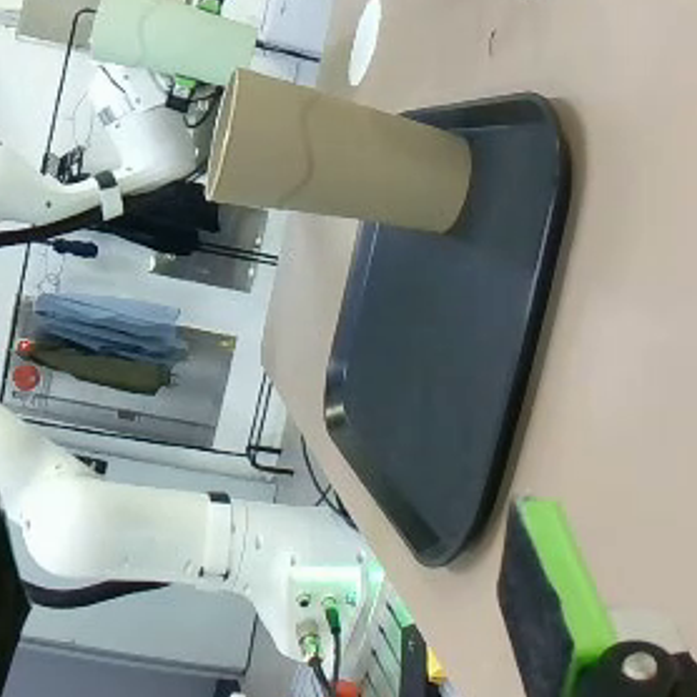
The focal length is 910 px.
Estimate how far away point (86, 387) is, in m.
4.316
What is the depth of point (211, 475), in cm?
439.9
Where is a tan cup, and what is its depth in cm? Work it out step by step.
Location: (294, 146)
Endpoints: (333, 213), (349, 102)
Span in pixels = √((349 − 333)² + (213 − 102)²) = 112 px
True span ≈ 6.9 cm
Distance = focal length × true span / span in pixels = 910 × 6.9 / 112 = 56.1 cm
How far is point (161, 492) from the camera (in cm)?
99.1
